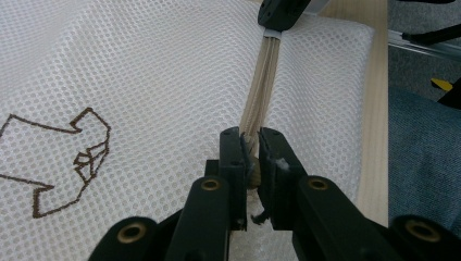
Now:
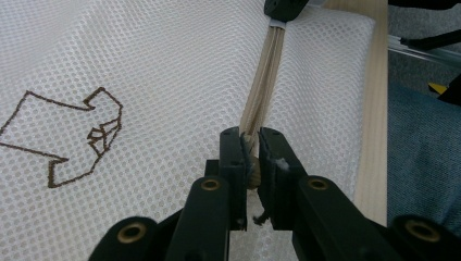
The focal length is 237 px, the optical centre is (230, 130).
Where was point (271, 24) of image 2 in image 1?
[265, 34]
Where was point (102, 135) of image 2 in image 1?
[89, 160]
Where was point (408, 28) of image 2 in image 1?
[409, 23]
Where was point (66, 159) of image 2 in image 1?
[52, 186]
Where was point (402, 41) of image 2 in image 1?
[404, 36]
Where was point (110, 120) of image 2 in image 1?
[97, 143]
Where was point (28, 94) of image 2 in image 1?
[12, 117]
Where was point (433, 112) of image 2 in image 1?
[436, 119]
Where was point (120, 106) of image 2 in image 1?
[108, 127]
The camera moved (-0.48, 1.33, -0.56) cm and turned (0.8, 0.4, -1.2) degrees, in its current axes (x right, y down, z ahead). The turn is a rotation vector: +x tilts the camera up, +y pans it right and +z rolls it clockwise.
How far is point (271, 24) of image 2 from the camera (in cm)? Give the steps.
Match in image 1: (265, 34)
Lens distortion: small
Corrected for the turn = (265, 34) rotated by (-0.8, -0.4, 1.2) degrees = (265, 39)
Shift in y = 39 - 24 = 15 px
Pixels from centre = 39 - 130 = -91 px
Depth = (focal length * move down - pixels from centre * move ahead) / shift = (237 * 1.33 - (-91) * (-0.56)) / 15 = (315.21 - 50.96) / 15 = 264.25 / 15 = 17.6 cm
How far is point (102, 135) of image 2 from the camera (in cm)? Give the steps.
Match in image 1: (89, 160)
Lens distortion: small
Corrected for the turn = (89, 160) rotated by (-0.8, -0.4, 1.2) degrees = (86, 161)
Shift in y = 161 - 135 = 26 px
Pixels from centre = 161 - 130 = 31 px
Depth = (focal length * move down - pixels from centre * move ahead) / shift = (237 * 1.33 - 31 * (-0.56)) / 26 = (315.21 - (-17.36)) / 26 = 332.57 / 26 = 12.8 cm
